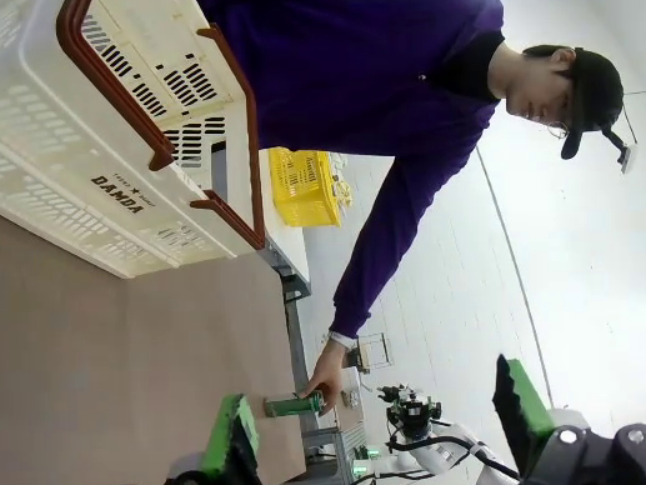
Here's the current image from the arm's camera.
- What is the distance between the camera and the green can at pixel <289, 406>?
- 105.1 centimeters
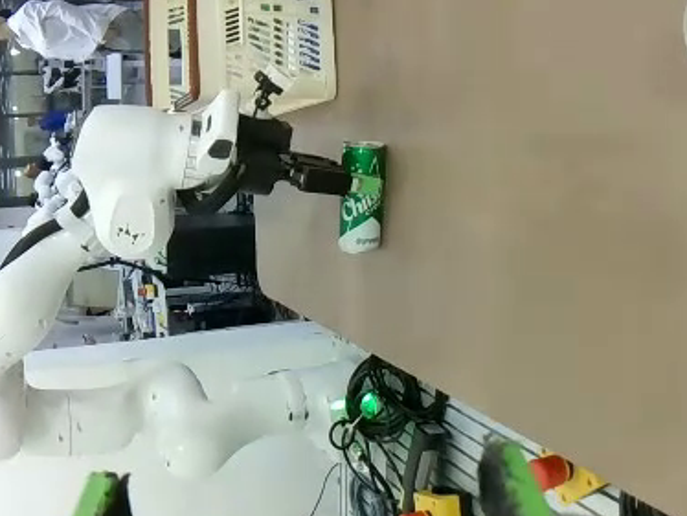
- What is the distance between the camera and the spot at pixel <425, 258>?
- 74.1 centimeters
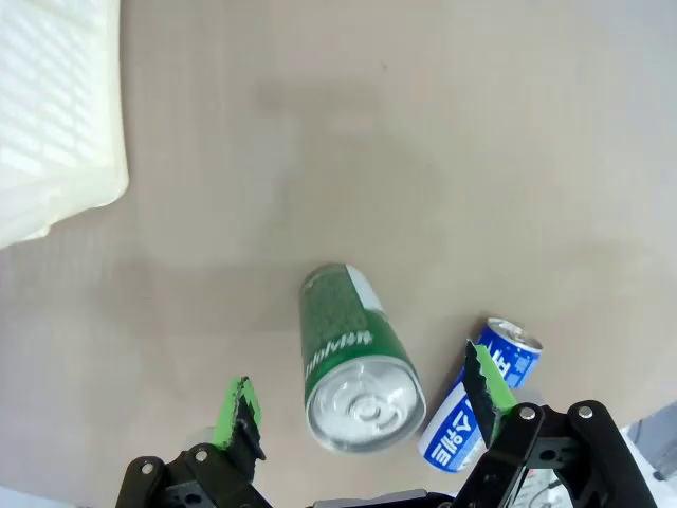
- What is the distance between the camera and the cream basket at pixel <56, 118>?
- 14.0 centimeters
